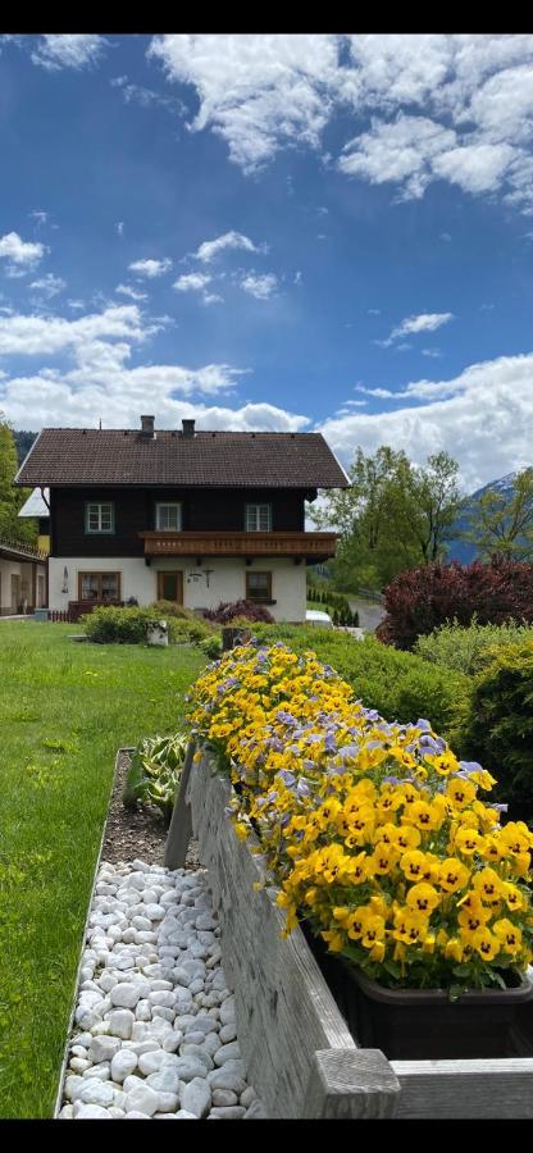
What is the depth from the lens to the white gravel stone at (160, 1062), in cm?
261.9
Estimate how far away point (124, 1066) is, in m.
2.58
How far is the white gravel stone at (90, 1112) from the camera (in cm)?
232.8
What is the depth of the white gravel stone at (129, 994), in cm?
305.7
